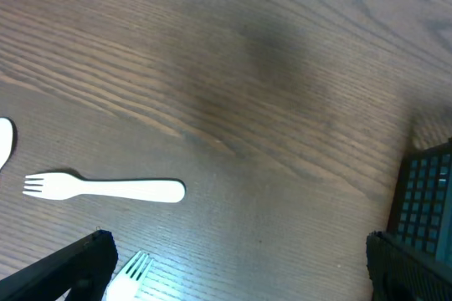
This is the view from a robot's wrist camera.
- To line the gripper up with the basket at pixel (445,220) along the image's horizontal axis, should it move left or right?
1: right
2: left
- 1
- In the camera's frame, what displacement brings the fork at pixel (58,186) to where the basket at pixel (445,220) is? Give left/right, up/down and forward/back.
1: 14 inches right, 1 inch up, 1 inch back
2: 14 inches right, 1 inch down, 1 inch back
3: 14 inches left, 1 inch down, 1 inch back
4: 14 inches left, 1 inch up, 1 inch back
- 2
